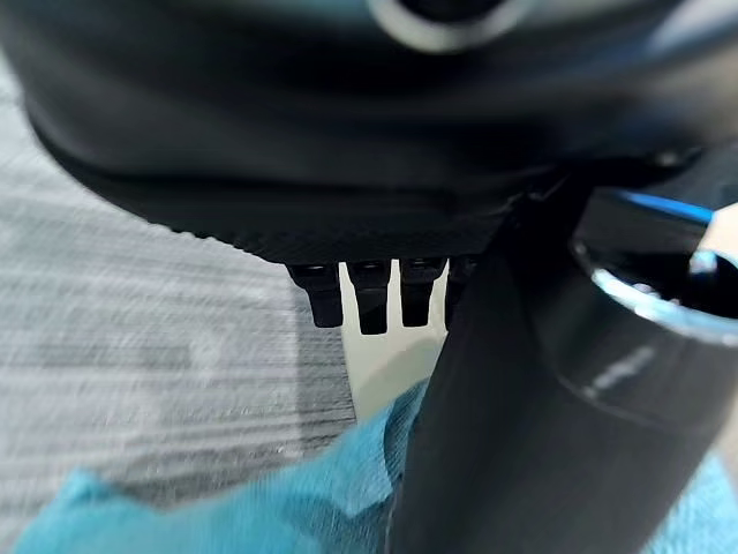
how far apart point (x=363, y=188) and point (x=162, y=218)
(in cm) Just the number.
4.3

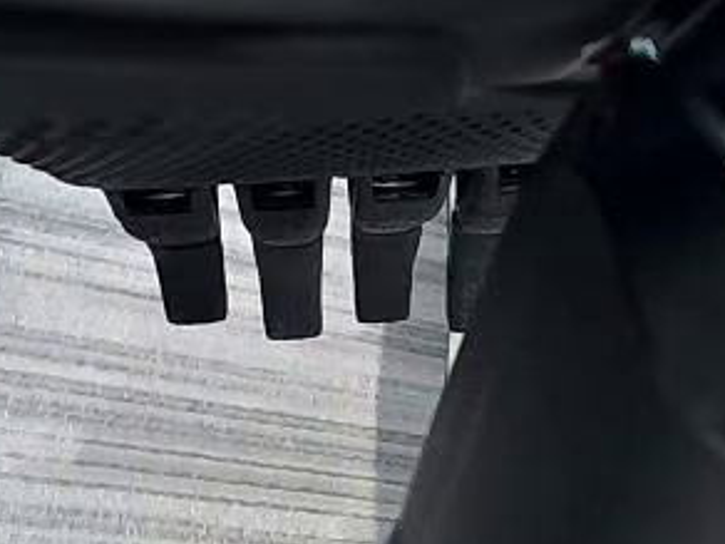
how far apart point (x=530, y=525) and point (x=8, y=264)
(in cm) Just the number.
69.7

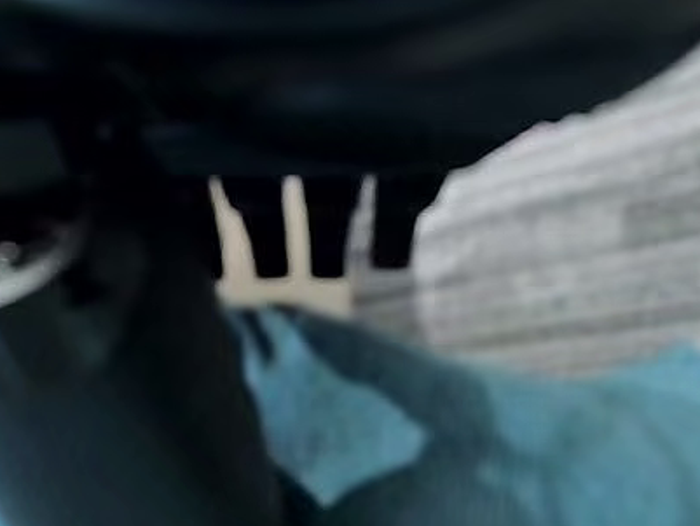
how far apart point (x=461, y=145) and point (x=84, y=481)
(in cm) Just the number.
6.1

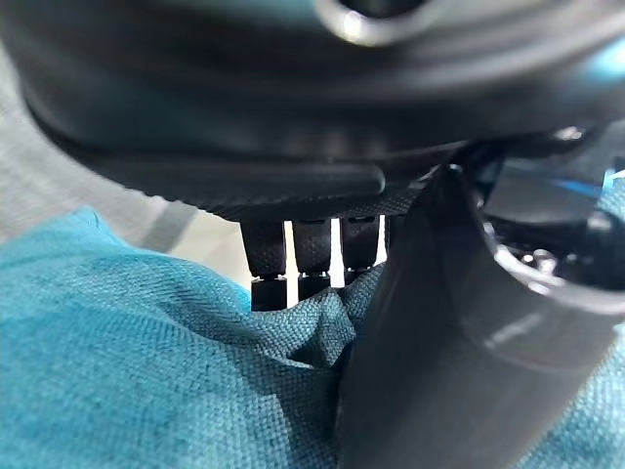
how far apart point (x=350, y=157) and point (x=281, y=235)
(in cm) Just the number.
6.8

